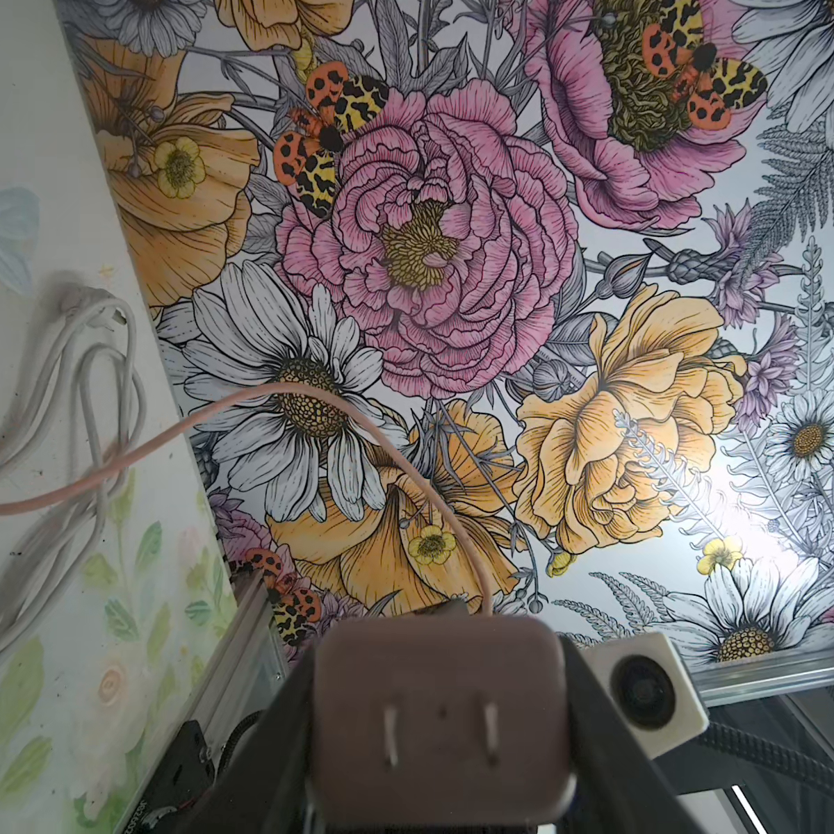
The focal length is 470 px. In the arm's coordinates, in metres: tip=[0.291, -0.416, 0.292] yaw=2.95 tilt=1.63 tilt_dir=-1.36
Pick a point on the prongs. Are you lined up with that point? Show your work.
Prongs: at (491, 734)
Spot straight below the gripper: left of the picture
Offset right in the picture: about -0.002 m
Offset up in the picture: about -0.022 m
Picture right, in the arm's axes = (cos(yaw), sin(yaw)) = (cos(2.95), sin(2.95)) = (-0.982, 0.190)
Picture up, in the arm's axes = (-sin(yaw), cos(yaw)) = (-0.190, -0.982)
Move = offset right * picture right + offset up * picture up = -0.002 * (-0.982, 0.190) + (-0.022) * (-0.190, -0.982) = (0.006, 0.021) m
Goal = tip + move = (0.291, -0.416) + (0.006, 0.021) = (0.297, -0.395) m
Length of the move = sqrt(0.006^2 + 0.021^2) = 0.022 m
Lined up (within 0.02 m)? 0.022 >= 0.02, so no
